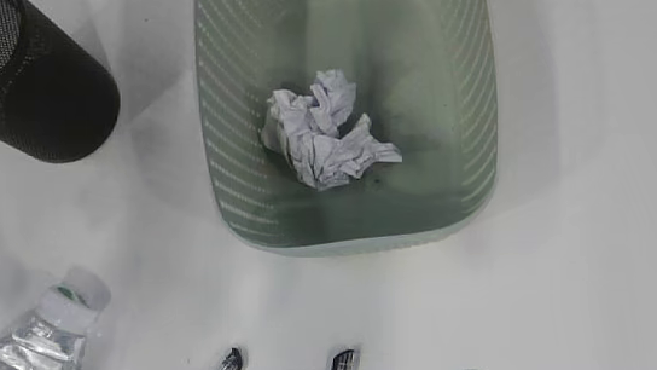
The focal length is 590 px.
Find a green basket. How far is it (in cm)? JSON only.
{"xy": [419, 59], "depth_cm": 39.7}
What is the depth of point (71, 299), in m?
0.390
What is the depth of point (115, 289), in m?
0.397
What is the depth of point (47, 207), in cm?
40.9
